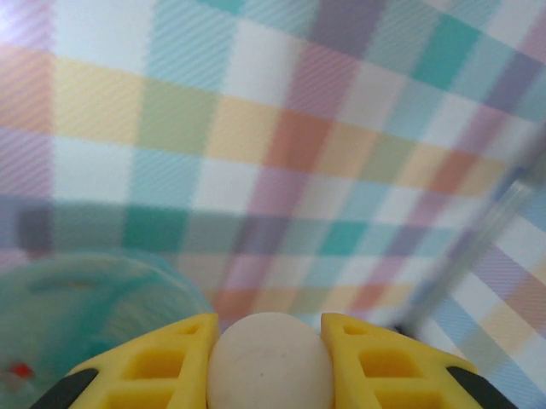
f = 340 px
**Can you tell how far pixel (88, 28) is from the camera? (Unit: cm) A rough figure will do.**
33 centimeters

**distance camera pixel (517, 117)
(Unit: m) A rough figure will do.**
0.61 meters

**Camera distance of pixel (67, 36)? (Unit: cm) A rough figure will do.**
33 centimeters

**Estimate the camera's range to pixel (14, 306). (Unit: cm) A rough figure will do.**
37 centimeters

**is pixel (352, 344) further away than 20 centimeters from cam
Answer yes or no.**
No

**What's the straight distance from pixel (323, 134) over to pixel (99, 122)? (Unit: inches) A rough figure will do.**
12 inches

